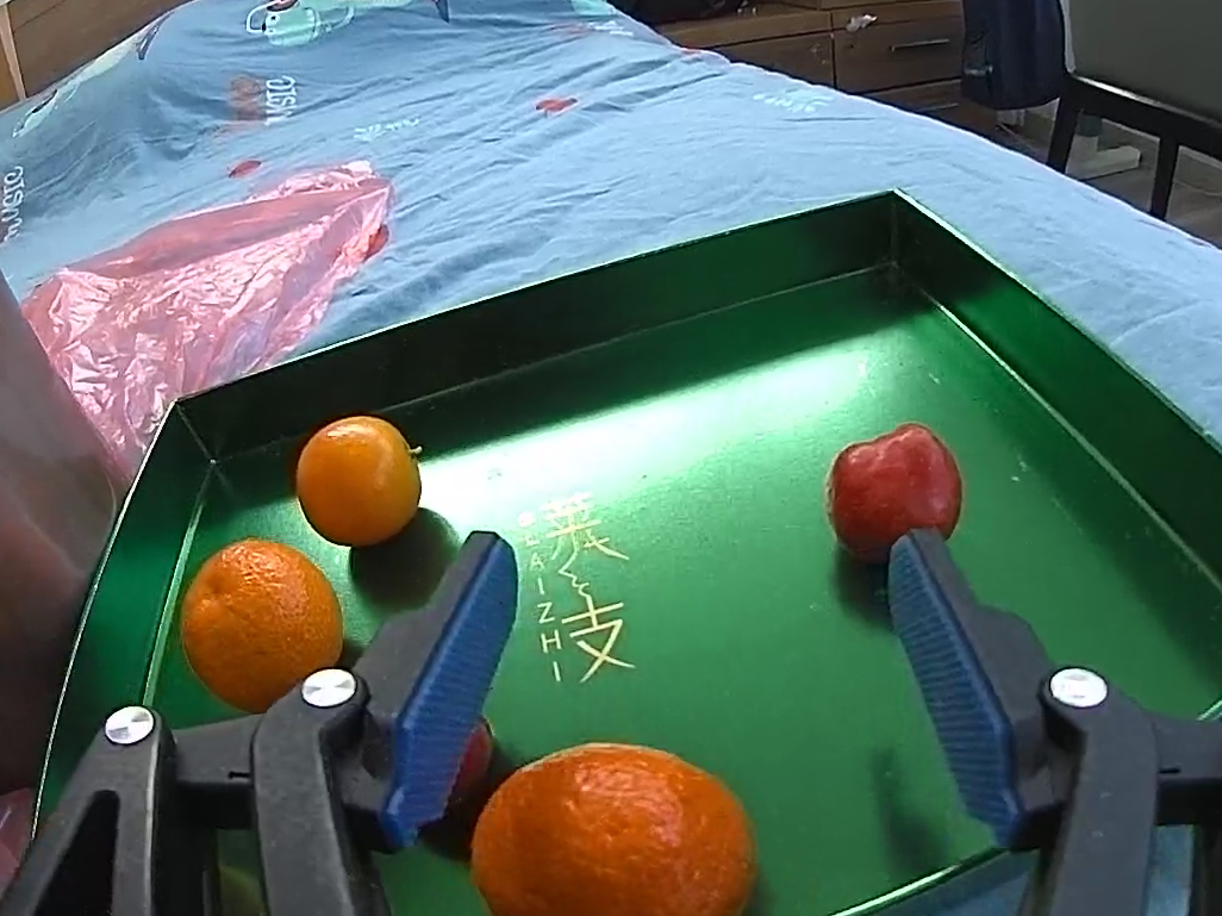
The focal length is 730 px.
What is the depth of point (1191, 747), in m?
0.063
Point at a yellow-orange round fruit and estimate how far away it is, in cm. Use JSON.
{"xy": [615, 861], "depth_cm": 8.6}
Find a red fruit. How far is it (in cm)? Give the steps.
Position in the image: (892, 485)
Opposite edges: (829, 516), (958, 469)
Span in pixels = √((958 − 829)² + (516 − 469)²) = 137 px
Physical span ≈ 3.2 cm
Distance = focal length × physical span / span in pixels = 730 × 3.2 / 137 = 17.1 cm
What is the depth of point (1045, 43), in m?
1.397
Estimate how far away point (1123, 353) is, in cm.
21.3
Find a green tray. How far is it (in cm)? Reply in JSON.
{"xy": [648, 419], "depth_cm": 23.2}
